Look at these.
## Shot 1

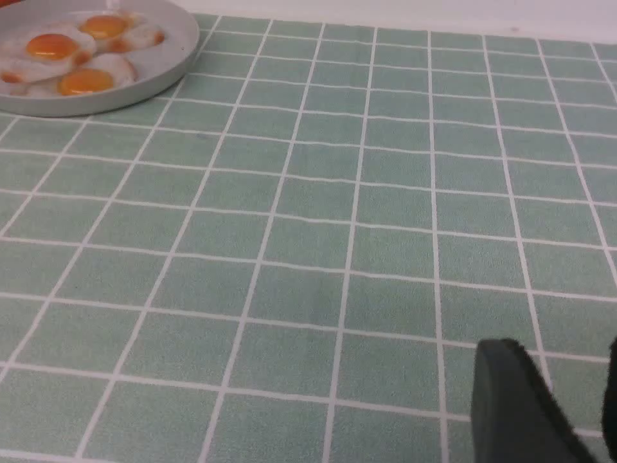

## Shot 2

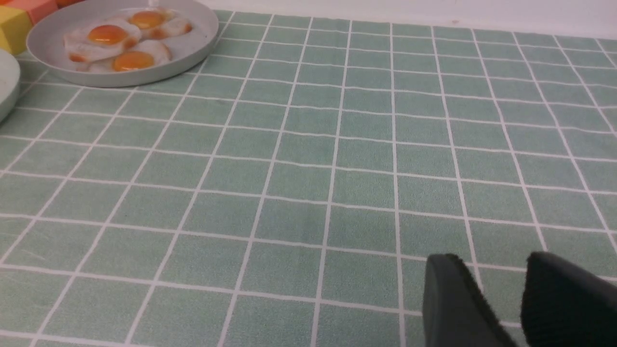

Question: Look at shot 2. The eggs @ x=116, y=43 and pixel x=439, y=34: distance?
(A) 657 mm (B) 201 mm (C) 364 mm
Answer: C

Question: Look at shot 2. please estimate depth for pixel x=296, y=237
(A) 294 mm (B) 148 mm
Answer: A

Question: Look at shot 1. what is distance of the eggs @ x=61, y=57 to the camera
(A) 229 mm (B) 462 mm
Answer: B

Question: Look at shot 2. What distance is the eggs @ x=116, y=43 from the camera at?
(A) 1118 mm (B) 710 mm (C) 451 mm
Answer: C

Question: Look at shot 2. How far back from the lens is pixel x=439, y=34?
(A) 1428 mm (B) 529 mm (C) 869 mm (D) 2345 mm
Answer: B

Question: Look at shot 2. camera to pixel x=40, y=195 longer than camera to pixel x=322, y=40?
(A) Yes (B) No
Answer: B

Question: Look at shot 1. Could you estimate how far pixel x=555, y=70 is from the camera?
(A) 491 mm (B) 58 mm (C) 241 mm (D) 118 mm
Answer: A

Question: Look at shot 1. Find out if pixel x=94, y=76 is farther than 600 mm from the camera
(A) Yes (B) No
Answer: B

